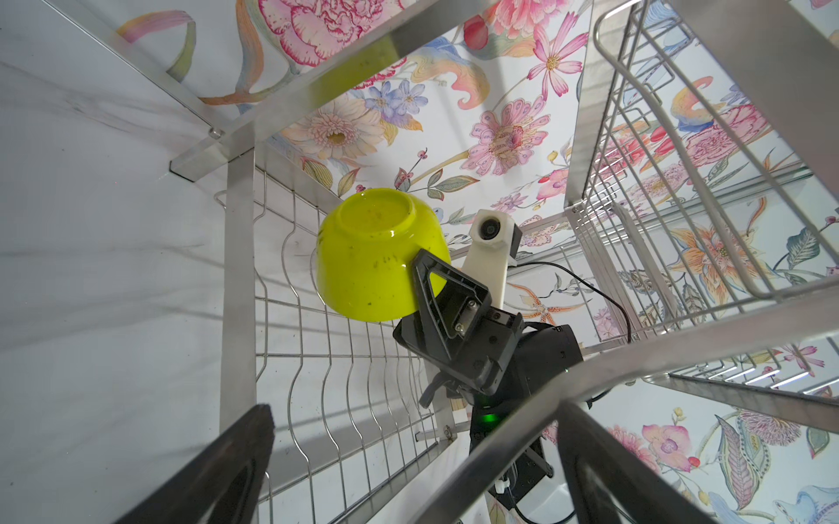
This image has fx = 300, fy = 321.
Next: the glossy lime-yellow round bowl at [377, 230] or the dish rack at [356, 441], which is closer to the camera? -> The glossy lime-yellow round bowl
